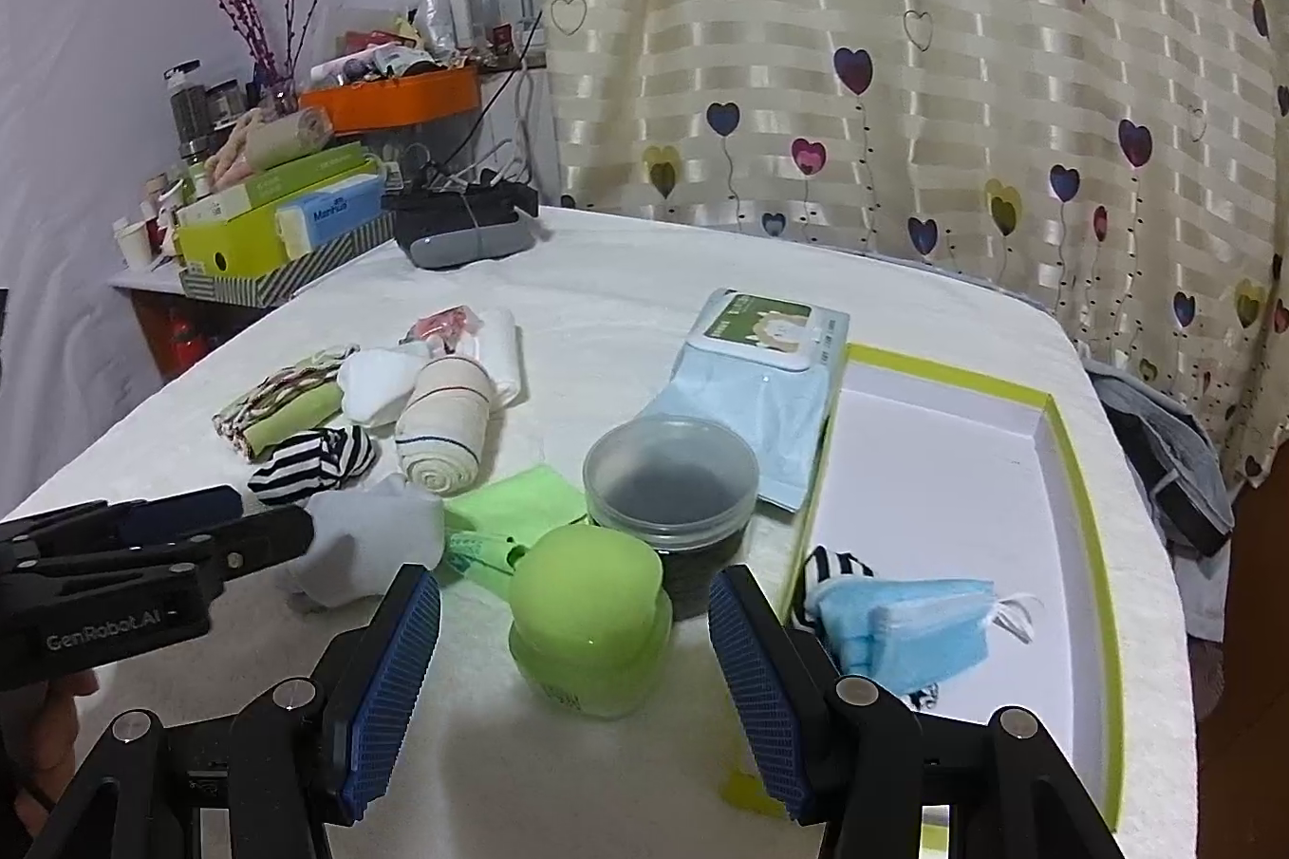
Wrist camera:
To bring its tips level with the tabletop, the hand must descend 10.1 cm.
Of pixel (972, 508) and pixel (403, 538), pixel (972, 508) is lower.
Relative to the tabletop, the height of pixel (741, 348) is 6.8 cm.
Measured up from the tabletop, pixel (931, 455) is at 0.0 cm.
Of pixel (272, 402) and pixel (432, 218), pixel (432, 218) is higher.
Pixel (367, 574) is 2.6 cm above the tabletop.
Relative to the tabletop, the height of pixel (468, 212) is 5.2 cm.
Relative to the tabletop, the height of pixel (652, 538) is 5.4 cm.
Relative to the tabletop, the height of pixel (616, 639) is 5.5 cm.
